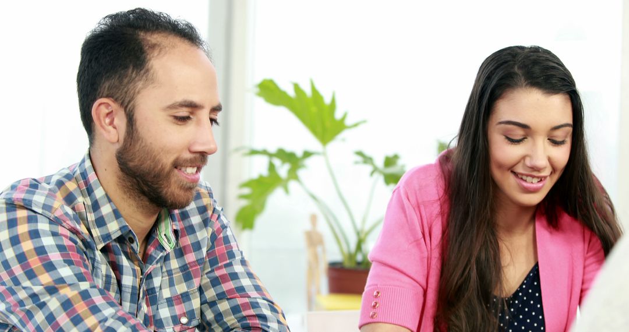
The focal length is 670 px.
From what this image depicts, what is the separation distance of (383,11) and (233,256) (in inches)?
90.5

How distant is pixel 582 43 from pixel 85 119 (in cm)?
278

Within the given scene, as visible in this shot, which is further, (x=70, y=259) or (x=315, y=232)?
(x=315, y=232)

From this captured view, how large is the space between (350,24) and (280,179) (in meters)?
0.94

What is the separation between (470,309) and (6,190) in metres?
0.95

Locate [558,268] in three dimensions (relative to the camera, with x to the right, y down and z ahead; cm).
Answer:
(56, 23, 153)

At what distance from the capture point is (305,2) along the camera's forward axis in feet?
11.3

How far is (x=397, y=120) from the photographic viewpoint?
11.3 ft

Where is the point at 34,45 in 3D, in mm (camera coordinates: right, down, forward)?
(-809, -349, 1933)

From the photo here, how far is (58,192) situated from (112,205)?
10 centimetres

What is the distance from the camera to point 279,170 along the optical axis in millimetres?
3270

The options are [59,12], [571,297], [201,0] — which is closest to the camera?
[571,297]

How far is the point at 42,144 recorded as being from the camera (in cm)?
200

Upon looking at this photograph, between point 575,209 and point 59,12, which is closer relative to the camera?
point 575,209

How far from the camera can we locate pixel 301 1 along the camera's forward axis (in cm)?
346

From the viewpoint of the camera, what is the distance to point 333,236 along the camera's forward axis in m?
3.48

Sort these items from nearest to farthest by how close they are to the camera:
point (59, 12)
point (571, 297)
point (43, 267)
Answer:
1. point (43, 267)
2. point (571, 297)
3. point (59, 12)

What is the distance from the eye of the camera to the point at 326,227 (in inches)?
136

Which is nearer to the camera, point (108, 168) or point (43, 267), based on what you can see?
point (43, 267)

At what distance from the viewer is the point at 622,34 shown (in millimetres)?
3299

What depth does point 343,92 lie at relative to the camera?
3443 millimetres

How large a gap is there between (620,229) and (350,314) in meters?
0.67

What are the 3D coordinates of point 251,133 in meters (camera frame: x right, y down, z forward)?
(-0.33, -0.17, 3.52)
